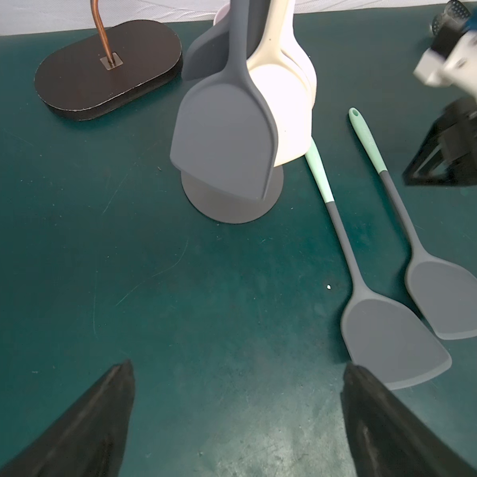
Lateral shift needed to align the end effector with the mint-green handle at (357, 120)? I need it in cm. right: 18.0
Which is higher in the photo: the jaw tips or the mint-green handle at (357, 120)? The mint-green handle at (357, 120).
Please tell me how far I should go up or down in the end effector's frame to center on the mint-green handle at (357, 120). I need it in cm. up: 4.5
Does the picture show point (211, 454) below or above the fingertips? Below.
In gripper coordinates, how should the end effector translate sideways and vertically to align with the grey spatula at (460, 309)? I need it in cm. right: 24.6, down: 11.7
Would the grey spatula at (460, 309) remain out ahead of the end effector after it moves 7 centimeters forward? Yes.
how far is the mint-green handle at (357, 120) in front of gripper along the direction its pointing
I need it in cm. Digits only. 36.5
